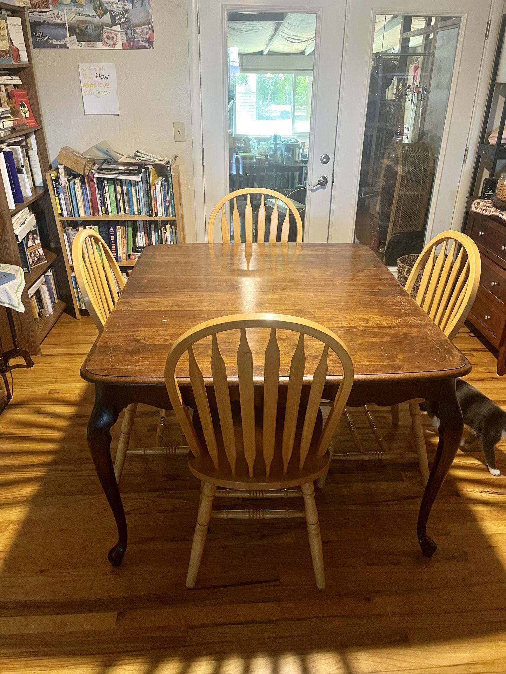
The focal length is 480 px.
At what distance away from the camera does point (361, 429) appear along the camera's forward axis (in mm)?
2186

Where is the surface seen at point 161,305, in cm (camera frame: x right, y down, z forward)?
(-31, -11, 163)

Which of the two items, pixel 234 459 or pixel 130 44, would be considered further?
pixel 130 44

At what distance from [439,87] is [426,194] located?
2.11 ft

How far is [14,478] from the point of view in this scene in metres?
1.91

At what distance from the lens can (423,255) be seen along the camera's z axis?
6.19 ft

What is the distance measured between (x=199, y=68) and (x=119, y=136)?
25.2 inches

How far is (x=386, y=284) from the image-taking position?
71.6 inches

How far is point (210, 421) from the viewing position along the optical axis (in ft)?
4.06

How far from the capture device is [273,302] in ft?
5.42

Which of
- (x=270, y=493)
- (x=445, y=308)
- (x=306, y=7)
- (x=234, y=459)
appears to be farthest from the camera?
(x=306, y=7)

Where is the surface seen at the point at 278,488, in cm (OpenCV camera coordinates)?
(7, 42, 132)

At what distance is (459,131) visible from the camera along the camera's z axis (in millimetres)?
3078

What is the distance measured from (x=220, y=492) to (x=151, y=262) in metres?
1.03

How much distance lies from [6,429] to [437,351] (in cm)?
188

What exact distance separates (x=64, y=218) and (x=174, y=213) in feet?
2.20

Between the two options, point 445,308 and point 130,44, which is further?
point 130,44

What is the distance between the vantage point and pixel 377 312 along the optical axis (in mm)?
1580

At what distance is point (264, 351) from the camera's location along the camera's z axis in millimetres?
1355

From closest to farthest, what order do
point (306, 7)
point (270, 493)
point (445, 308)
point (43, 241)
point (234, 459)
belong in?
point (234, 459) < point (270, 493) < point (445, 308) < point (306, 7) < point (43, 241)

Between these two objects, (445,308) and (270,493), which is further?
(445,308)

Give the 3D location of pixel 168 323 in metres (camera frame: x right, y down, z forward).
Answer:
(-0.26, -0.04, 1.51)

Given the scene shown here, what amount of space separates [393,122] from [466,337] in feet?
4.73
